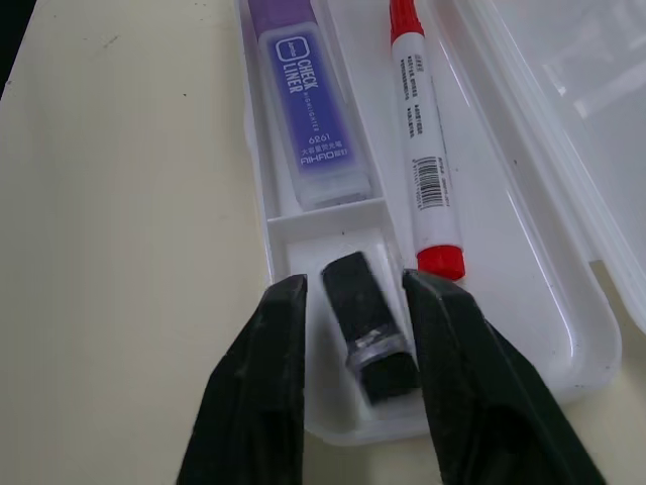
- I want to know how far point (253, 164) is from the camera. Report lengths in cm. Tell me briefly.
- 14.6 cm.
- I want to know how far point (194, 103) is from the camera. Report lengths in cm. Tell me briefly.
- 16.2 cm.
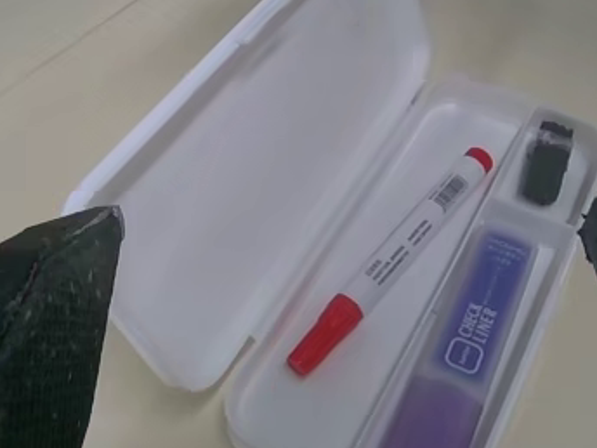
- I want to know how far point (568, 75) is from the camera. Report lengths in cm. Tell me briefly.
- 33.6 cm.
- I want to know how far point (512, 372) is from the camera. Report lengths in cm. Tell me briefly.
- 24.9 cm.
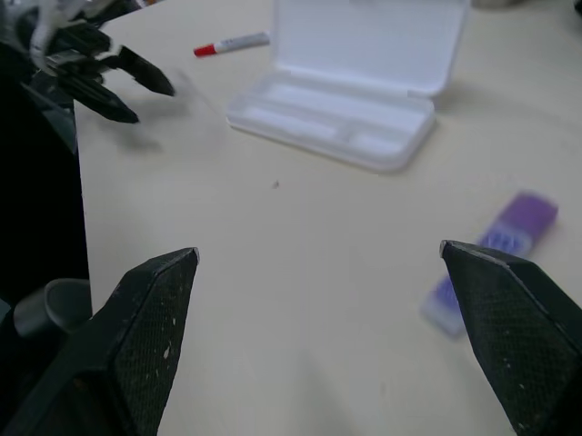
- I want to know how far point (514, 328) is from the camera. Report lengths in cm. Tell me briefly.
- 7.0 cm.
- I want to know how far point (437, 328) is from the camera. Report lengths in cm. Tell me briefly.
- 20.0 cm.
